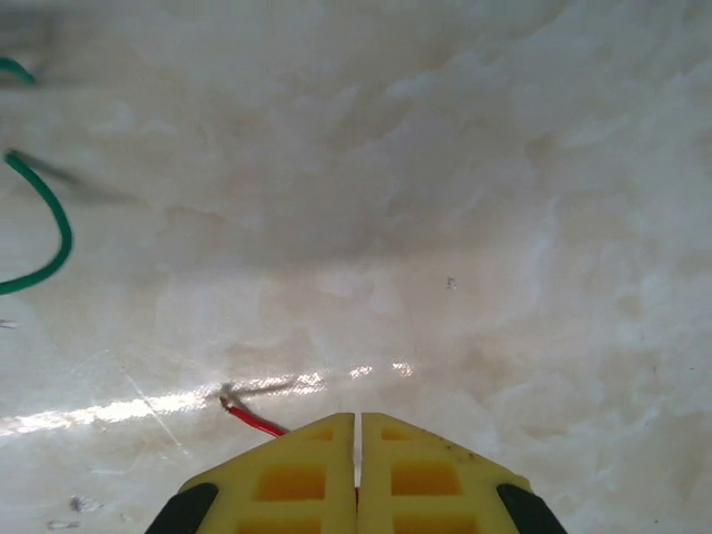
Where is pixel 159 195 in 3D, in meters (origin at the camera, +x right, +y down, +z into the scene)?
(-0.061, -0.024, 0.135)

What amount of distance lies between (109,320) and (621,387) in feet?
0.667

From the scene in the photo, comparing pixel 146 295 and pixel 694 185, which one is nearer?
pixel 146 295

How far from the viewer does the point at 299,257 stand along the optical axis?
0.148 meters

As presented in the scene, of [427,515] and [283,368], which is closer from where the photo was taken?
[427,515]

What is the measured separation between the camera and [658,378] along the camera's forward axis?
0.627 ft

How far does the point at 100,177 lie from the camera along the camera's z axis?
0.428 ft

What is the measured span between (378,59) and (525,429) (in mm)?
155

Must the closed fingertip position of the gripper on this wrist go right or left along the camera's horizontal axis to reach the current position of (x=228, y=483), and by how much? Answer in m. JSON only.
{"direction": "left", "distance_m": 0.020}

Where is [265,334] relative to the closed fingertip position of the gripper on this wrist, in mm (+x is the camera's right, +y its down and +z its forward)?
(-32, -14, 58)

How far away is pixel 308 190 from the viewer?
0.143 m

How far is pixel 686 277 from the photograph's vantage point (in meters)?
0.182

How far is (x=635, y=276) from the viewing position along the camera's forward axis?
177 mm

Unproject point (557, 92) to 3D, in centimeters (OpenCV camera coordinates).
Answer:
(7.1, -6.3, 15.3)

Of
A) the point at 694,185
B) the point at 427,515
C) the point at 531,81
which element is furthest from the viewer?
the point at 694,185

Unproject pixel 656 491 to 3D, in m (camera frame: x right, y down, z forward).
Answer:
(0.143, 0.104, 0.206)

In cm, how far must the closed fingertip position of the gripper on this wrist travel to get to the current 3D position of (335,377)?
6.7

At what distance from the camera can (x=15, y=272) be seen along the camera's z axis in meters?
0.131

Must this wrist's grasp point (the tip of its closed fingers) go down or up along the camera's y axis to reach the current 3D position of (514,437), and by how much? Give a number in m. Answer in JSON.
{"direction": "down", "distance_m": 0.034}

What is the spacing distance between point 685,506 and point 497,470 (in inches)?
8.57

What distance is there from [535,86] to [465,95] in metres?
0.026

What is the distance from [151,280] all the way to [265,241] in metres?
0.038

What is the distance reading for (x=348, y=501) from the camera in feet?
0.199

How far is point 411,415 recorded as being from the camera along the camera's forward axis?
0.557 feet

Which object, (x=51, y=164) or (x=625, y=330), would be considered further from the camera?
(x=625, y=330)

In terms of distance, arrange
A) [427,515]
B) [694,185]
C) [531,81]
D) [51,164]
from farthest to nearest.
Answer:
[694,185], [531,81], [51,164], [427,515]

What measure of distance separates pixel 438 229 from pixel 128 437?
13.0 cm
